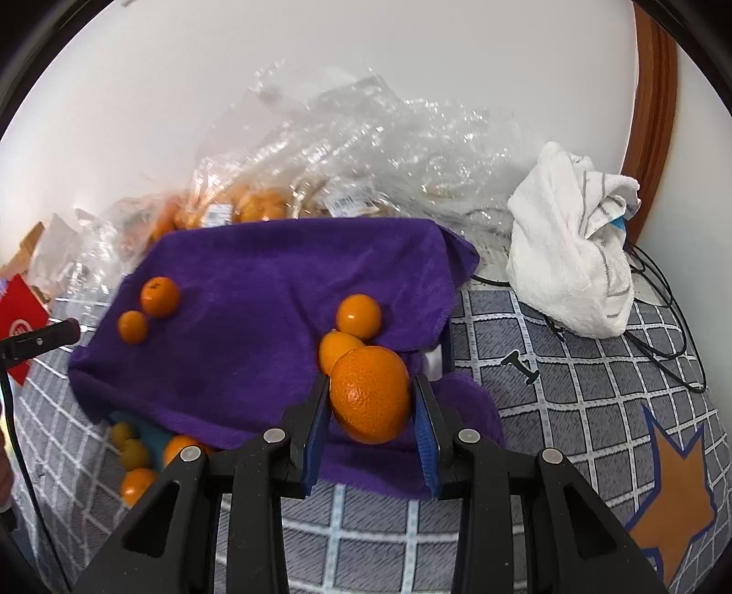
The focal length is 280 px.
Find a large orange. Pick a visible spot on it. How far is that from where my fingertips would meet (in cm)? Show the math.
Where the fingertips would meet: at (373, 388), depth ≈ 12.9 cm
Large orange: at (369, 380), depth ≈ 10.3 cm
Forward = object depth - fingertip depth = 10.3 - 12.9 = -2.6 cm
Right of the fingertips ≈ -0.2 cm
Down from the fingertips ≈ -1.0 cm
Straight-line distance = sqrt(forward^2 + right^2 + down^2) = sqrt((-2.6)^2 + (-0.2)^2 + (-1.0)^2) = 2.8 cm
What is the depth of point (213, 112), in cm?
29.2
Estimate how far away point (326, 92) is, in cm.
27.9
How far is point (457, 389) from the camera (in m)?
0.139
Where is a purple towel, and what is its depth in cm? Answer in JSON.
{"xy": [217, 372], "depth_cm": 18.8}
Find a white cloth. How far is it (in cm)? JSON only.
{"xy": [567, 267], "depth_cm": 16.9}
